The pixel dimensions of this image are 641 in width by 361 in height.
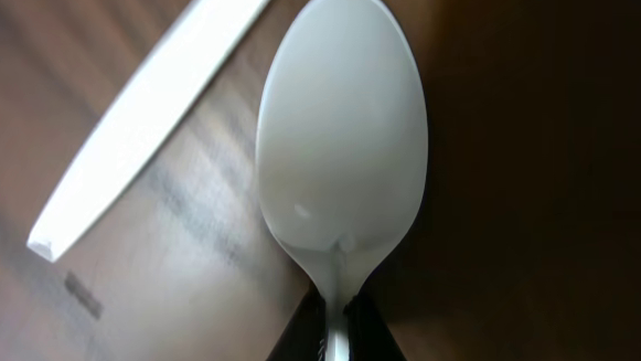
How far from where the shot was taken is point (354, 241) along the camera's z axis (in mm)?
86

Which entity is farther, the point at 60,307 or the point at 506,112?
the point at 60,307

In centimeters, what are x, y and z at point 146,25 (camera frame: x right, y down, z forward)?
(-3.5, -3.1, 7.4)

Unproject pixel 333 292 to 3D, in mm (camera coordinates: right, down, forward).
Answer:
(3, 28, 90)

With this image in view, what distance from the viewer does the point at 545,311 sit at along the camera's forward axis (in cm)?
9.4

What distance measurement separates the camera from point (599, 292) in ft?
0.299

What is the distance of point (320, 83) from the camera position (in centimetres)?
7.4

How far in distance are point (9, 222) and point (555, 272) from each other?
139 millimetres

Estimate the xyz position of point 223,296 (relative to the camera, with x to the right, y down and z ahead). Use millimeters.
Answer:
(-26, 31, 97)

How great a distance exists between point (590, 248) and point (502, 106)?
4.5cm

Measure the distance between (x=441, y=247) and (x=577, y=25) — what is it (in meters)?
0.056

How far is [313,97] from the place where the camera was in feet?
0.246

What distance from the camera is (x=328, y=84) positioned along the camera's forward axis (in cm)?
7.4

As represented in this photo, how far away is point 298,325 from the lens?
72mm

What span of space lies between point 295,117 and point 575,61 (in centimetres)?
5.9

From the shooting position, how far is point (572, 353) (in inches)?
3.89

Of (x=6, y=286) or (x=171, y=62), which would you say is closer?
(x=171, y=62)

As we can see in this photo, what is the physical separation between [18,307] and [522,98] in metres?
0.140

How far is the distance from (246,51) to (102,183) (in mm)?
47

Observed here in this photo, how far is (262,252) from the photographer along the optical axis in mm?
91
